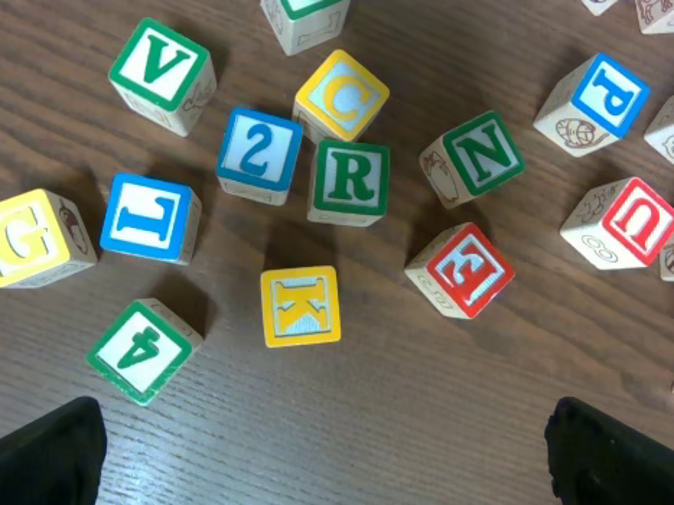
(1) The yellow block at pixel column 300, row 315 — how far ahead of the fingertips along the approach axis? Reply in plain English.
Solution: Projected onto the approach axis, the distance from the fingertips to the yellow block at pixel column 300, row 315 comes to 8.6 cm.
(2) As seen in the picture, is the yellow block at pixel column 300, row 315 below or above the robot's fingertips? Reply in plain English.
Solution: In the picture, the yellow block at pixel column 300, row 315 is above the robot's fingertips.
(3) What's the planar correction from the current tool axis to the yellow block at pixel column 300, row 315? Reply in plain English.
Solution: To line the gripper up with the yellow block at pixel column 300, row 315 in its own frame, it should move 0.8 cm left and 2.9 cm down.
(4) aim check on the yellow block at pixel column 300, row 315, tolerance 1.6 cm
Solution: Nope
